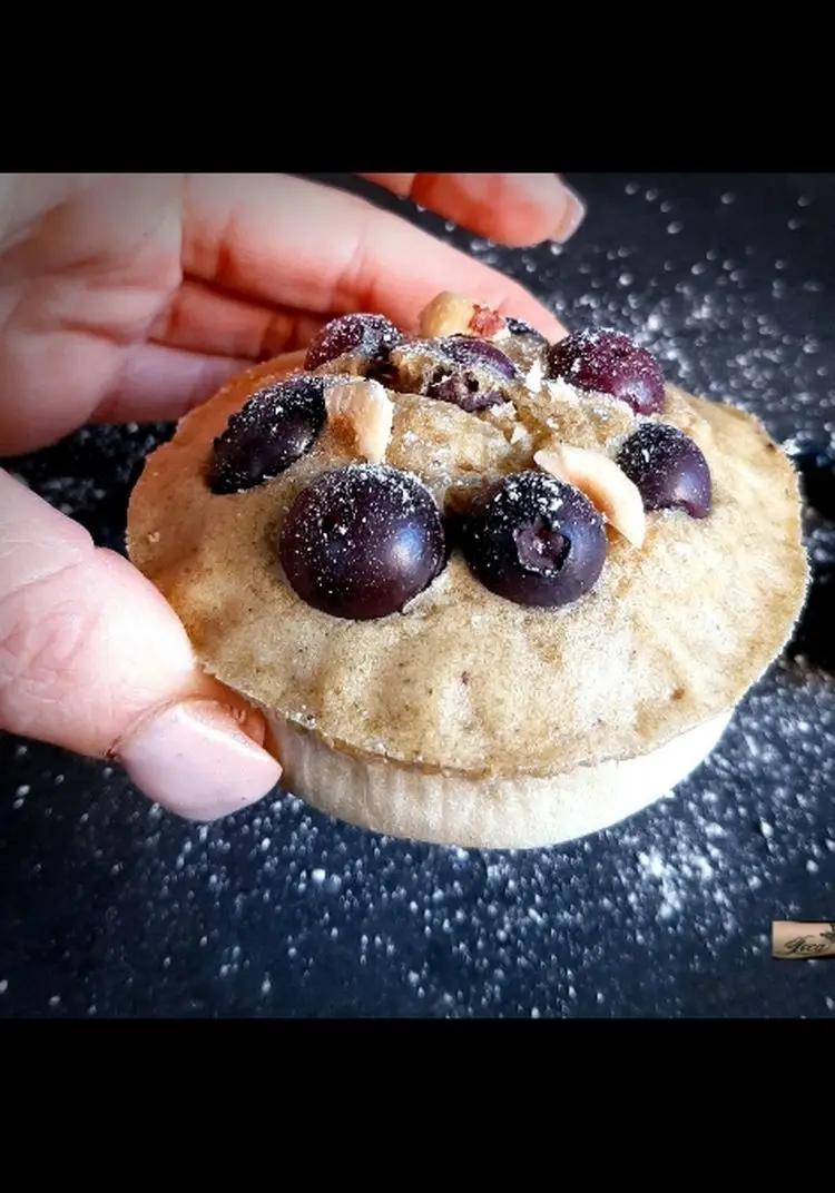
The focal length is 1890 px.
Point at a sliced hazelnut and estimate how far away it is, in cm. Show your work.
Location: (599, 485)
Opposite edges: (549, 444), (646, 526)
Apparent span = √((646 − 549)² + (526 − 444)²) = 127 px
True span ≈ 1.2 cm
Depth = focal length × true span ÷ apparent span = 1890 × 1.2 ÷ 127 = 17.9 cm
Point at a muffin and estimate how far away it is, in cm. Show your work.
Location: (477, 570)
Opposite edges: (133, 518), (796, 618)
Apparent span = √((796 − 133)² + (618 − 518)²) = 670 px
True span ≈ 6.7 cm
Depth = focal length × true span ÷ apparent span = 1890 × 6.7 ÷ 670 = 18.9 cm
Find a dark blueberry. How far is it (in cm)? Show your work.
Location: (362, 542)
Opposite edges: (285, 573), (438, 511)
Apparent span = √((438 − 285)² + (573 − 511)²) = 165 px
True span ≈ 1.6 cm
Depth = focal length × true span ÷ apparent span = 1890 × 1.6 ÷ 165 = 18.3 cm
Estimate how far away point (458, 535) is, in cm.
18.5
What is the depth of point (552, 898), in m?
0.208
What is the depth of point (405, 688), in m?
0.181
